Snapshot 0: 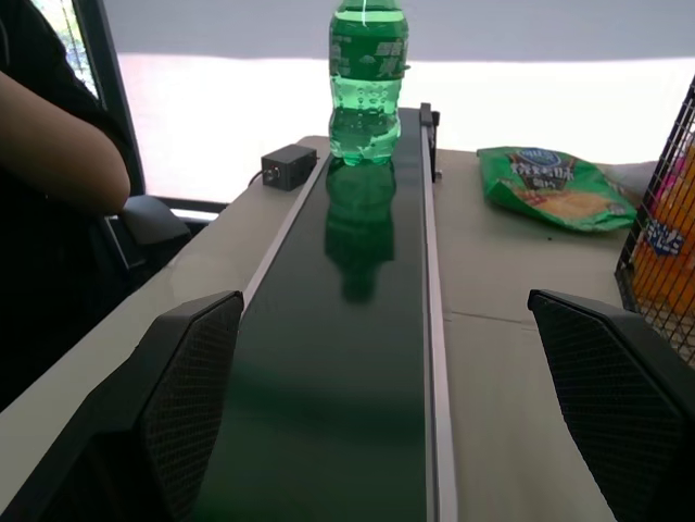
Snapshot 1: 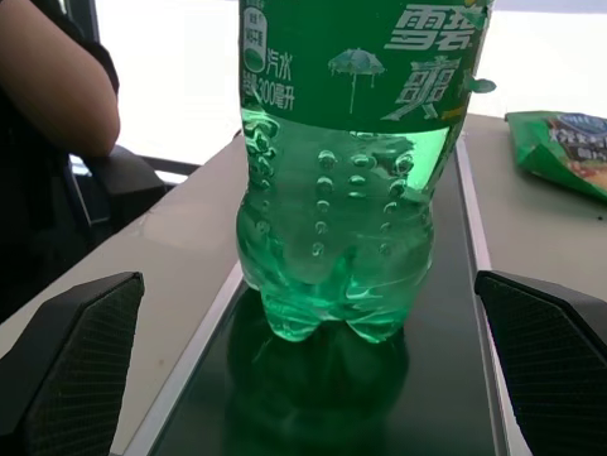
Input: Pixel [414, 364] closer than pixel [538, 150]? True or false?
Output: True.
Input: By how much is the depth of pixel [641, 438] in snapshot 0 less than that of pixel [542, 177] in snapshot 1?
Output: 38.9 cm.
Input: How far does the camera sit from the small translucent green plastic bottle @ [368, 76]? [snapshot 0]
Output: Approx. 34.3 cm.
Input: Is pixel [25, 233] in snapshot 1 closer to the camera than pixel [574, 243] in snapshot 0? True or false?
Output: False.
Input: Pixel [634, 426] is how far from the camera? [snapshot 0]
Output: Approx. 6.6 cm.
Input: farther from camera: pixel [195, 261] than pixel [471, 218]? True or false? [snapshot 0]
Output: False.
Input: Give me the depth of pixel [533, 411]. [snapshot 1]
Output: Approx. 8.5 cm.
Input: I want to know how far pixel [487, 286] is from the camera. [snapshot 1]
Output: Approx. 10.2 cm.
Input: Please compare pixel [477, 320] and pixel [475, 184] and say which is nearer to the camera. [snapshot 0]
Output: Pixel [477, 320].
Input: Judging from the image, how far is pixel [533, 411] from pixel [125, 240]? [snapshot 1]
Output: Approx. 29.0 cm.
